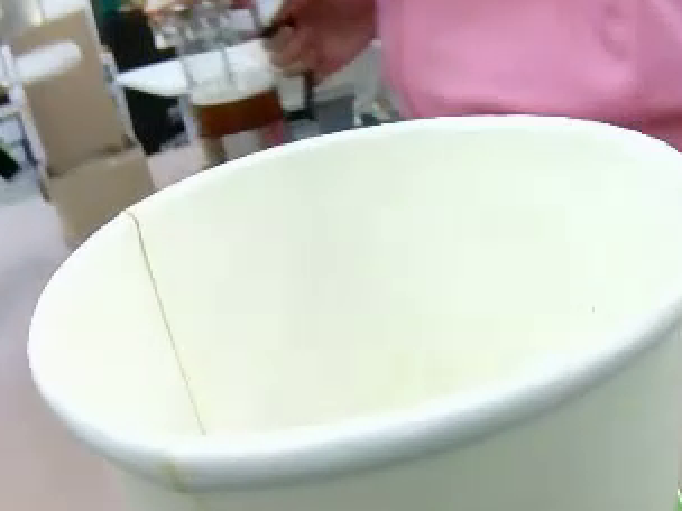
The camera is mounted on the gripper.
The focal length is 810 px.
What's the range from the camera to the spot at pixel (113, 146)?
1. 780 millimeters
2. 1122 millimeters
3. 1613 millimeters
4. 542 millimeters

1

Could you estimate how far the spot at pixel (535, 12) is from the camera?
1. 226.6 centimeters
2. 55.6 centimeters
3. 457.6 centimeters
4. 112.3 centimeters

2

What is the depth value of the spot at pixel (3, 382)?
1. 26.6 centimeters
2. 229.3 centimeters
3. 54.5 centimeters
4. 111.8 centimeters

3

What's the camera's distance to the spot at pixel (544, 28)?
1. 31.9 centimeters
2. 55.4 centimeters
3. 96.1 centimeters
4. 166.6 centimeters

2

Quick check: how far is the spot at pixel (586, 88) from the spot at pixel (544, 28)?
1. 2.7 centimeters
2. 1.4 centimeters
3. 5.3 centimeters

3

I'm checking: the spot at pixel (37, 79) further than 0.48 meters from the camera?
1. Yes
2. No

1

